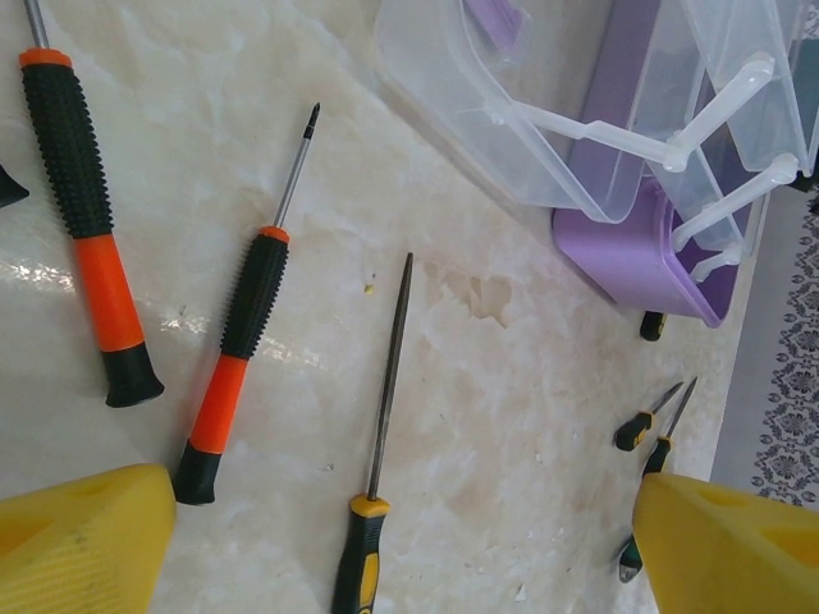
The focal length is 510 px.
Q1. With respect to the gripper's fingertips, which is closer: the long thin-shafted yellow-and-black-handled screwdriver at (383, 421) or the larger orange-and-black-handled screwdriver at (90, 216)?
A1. larger orange-and-black-handled screwdriver

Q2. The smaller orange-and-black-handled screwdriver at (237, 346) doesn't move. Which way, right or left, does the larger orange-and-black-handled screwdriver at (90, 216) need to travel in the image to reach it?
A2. right

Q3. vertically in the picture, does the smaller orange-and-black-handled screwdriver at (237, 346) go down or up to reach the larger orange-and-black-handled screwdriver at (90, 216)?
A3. up

